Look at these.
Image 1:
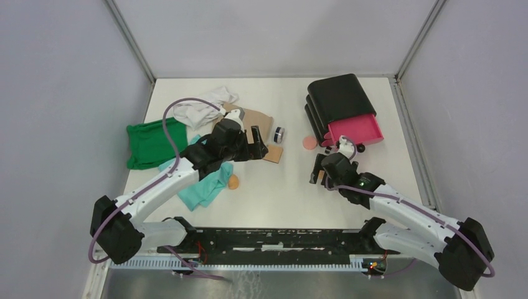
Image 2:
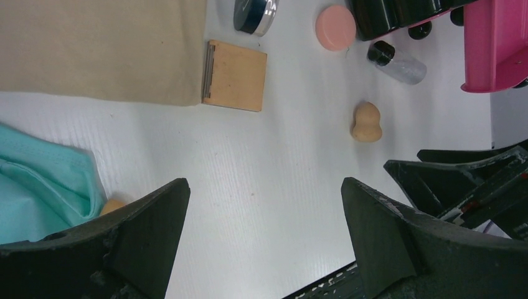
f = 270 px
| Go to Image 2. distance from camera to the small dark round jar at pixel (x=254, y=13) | 25 cm |
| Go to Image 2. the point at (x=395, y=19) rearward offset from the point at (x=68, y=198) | 9 cm |
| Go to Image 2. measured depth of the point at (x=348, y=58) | 37 cm |
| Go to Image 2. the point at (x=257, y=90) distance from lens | 31 cm |
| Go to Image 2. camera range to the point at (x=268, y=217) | 34 cm |
